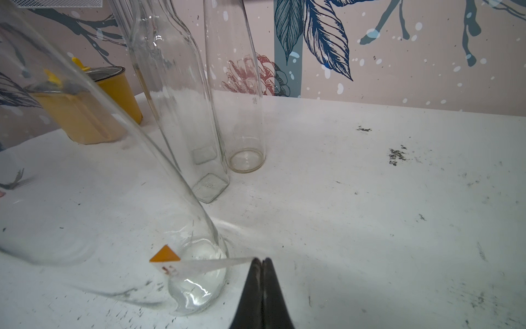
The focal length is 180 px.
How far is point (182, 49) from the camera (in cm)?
17.8
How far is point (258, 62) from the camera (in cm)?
58.6
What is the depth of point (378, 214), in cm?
24.1
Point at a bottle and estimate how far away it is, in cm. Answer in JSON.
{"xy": [163, 48], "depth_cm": 16.9}
